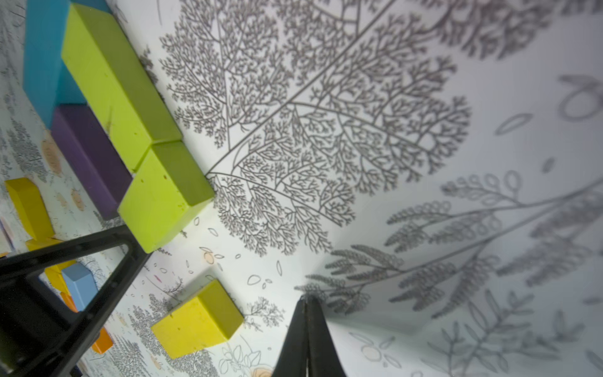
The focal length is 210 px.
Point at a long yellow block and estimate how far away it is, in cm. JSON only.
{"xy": [195, 322], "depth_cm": 12.3}
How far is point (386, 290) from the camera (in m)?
0.08
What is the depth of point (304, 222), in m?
0.09
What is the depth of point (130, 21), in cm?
9.3
